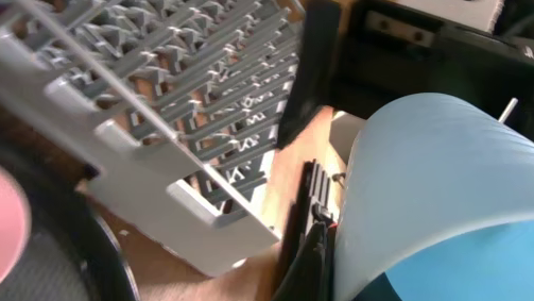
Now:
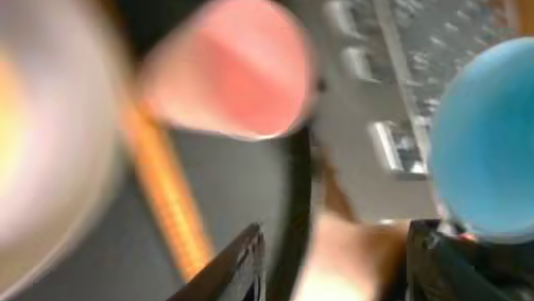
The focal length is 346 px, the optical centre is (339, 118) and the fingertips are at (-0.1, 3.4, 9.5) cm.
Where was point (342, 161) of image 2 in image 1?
[157, 233]
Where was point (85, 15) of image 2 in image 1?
out of view
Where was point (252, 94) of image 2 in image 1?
out of view
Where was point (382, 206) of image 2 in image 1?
[225, 254]
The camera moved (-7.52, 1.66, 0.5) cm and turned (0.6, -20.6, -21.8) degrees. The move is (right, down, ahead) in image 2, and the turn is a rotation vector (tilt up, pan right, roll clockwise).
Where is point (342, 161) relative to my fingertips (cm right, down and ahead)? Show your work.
Match in image 1: (157, 233)
Lens distortion: small
Corrected for the turn = (157, 233) rotated by (-0.6, 20.6, 21.8) degrees = (267, 177)
Parallax in x = 267 − 342 = -75 px
Pixels from centre = 267 − 339 = -72 px
Depth = (focal length × move right − pixels from centre × move ahead) ÷ parallax = (346 × (-7.52) − (-72) × 0.5) ÷ (-75) = (-2601.92 − (-36)) ÷ (-75) = -2565.92 ÷ (-75) = 34.2 cm
Right of the camera = (x − centre x) × depth ÷ focal length = (342 − 339) × 34.2 ÷ 346 = 0.3 cm
Down from the camera = (y − centre y) × depth ÷ focal length = (161 − 118) × 34.2 ÷ 346 = 4.3 cm
From the fingertips = (right, down, depth) − fingertips = (0.3, 4.3, 34.2) − (-0.1, 3.4, 9.5) = (0.4, 0.9, 24.7) cm
Is that point where the fingertips would close? no
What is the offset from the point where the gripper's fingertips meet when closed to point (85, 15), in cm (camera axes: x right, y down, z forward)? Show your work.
Match in image 1: out of view, so can't triangulate
Depth ≈ 17.7 cm
Right of the camera ≈ -13.2 cm
Down from the camera ≈ -5.3 cm
From the fingertips = (right, down, depth) − fingertips = (-13.2, -5.3, 17.7) − (-0.1, 3.4, 9.5) = (-13.1, -8.7, 8.2) cm
Is that point where the fingertips would close? no
